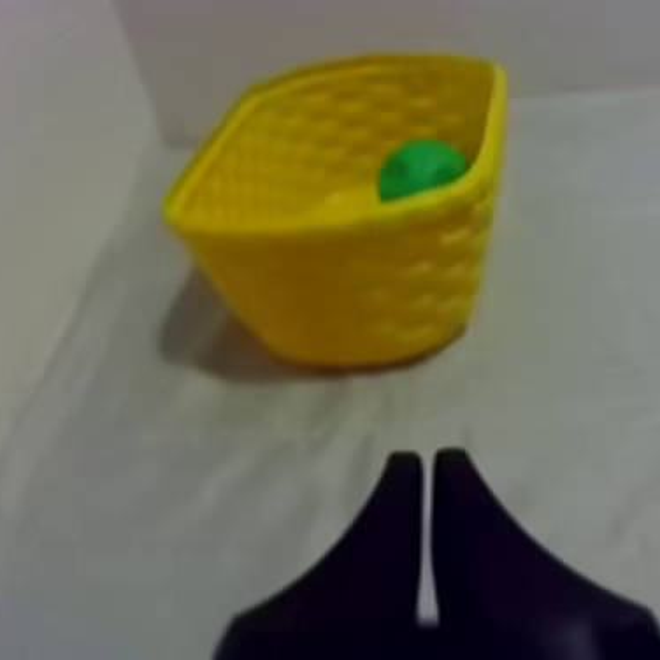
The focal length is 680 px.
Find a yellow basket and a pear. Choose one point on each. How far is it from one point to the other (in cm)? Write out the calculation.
Yellow basket: at (327, 264), depth ~ 34.3 cm
Pear: at (422, 169), depth ~ 46.6 cm
Difference in the image plane ~ 9.5 cm
Depth difference = 46.6 - 34.3 = 12.3 cm
Distance = sqrt(difference in the image plane**2 + depth difference**2) = sqrt(9.5**2 + 12.3**2) = 15.5 cm
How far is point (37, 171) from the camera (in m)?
0.487
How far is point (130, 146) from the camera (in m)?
0.641
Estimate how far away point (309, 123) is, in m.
0.517
